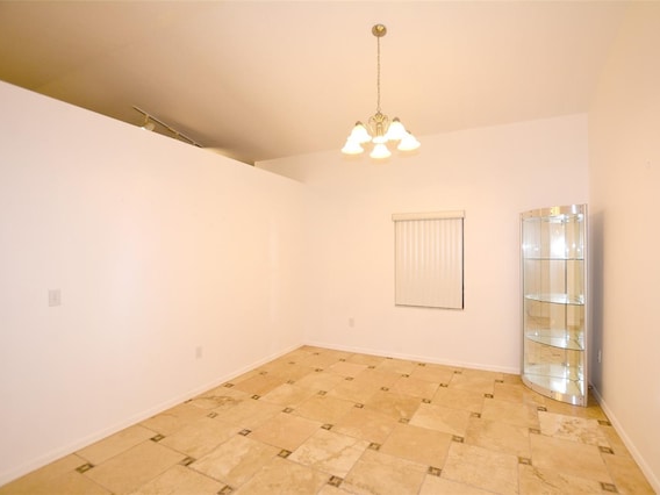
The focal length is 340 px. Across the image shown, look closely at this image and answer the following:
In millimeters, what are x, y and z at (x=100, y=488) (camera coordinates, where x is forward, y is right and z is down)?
(2189, -1440, 1520)

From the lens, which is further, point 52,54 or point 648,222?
point 52,54

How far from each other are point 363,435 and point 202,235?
253 cm

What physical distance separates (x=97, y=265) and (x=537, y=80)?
4.30m

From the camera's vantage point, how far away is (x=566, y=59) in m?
2.91

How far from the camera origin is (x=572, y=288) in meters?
3.44

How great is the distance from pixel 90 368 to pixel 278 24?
3.18 m

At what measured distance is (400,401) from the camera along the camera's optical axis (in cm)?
332

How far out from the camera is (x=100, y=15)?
112 inches

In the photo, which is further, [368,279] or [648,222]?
[368,279]

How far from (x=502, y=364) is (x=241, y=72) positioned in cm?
445

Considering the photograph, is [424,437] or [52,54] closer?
[424,437]

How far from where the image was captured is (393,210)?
4.71 metres

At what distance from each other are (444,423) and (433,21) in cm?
337

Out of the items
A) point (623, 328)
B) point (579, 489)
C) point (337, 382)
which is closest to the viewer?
point (579, 489)

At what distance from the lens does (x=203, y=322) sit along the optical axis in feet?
12.2

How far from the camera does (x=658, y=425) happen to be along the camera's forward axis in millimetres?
1934

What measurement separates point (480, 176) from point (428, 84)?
4.56 feet

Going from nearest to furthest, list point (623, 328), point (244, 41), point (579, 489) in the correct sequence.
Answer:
1. point (579, 489)
2. point (623, 328)
3. point (244, 41)

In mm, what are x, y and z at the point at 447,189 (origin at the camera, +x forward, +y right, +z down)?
(4329, 1558, -755)

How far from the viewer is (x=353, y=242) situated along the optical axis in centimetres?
503

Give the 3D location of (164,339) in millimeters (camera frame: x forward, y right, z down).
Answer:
(3288, -1572, 883)

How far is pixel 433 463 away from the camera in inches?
91.8
